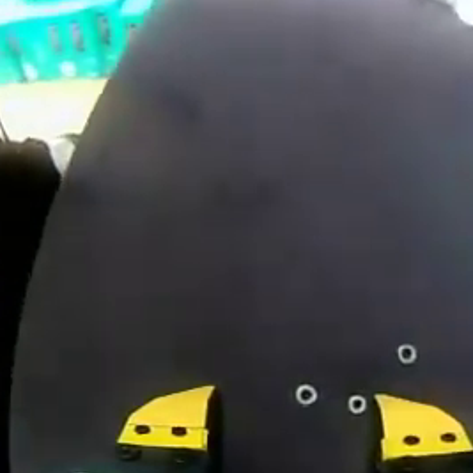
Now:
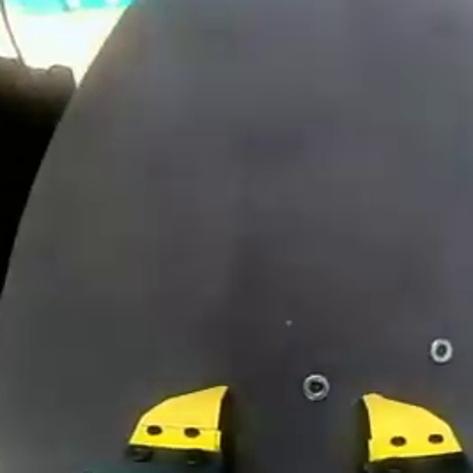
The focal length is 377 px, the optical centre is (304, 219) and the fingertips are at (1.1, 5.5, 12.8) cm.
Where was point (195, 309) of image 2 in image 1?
[191, 337]
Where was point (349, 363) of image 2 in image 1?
[330, 372]
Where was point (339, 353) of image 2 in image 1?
[318, 364]
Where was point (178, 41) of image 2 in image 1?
[154, 116]
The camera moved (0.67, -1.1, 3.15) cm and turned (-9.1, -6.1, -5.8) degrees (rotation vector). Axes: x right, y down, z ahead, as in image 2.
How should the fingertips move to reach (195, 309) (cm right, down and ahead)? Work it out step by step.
In image 1: (191, 337)
Lens distortion: too large to triangulate
Estimated depth ~ 14.1 cm
Right of the camera ~ -4.3 cm
Down from the camera ~ 3.5 cm
From the fingertips = (right, down, depth) - fingertips = (-4.3, 3.5, 14.1) - (1.1, 5.5, 12.8) = (-5.4, -2.0, 1.3) cm
If I closed now, would that point be between the fingertips? no
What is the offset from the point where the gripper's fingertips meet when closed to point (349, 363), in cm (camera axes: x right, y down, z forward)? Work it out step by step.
In image 1: (330, 372)
Lens distortion: small
Corrected for the turn = (330, 372) rotated by (9.1, 6.1, 5.8) degrees = (356, 311)
Parallax in y = 311 - 363 = -52 px
Pixels from centre = 311 - 219 = 92 px
Depth = (focal length * move down - pixels from centre * move ahead) / parallax = (377 * (-1.1) - 92 * 3.15) / (-52) = (-414.7 - 289.8) / (-52) = -704.5 / (-52) = 13.5 cm
Right of the camera ~ 1.7 cm
Down from the camera ~ 5.5 cm
From the fingertips = (right, down, depth) - fingertips = (1.7, 5.5, 13.5) - (1.1, 5.5, 12.8) = (0.6, 0.0, 0.7) cm
If I closed now, would that point be between the fingertips? maybe
